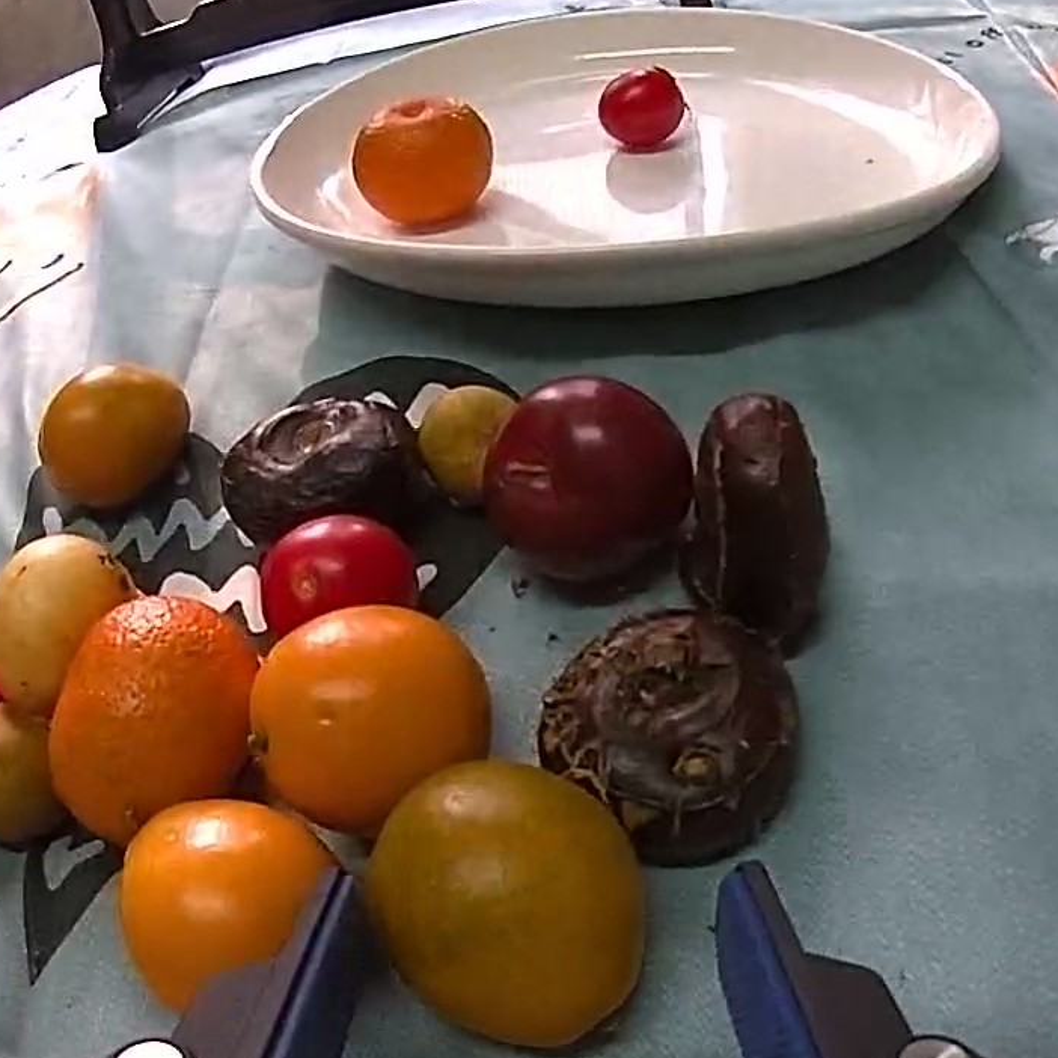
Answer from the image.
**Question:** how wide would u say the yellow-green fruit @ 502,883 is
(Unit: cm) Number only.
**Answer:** 4

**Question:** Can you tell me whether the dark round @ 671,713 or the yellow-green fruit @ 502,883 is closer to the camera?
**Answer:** yellow-green fruit

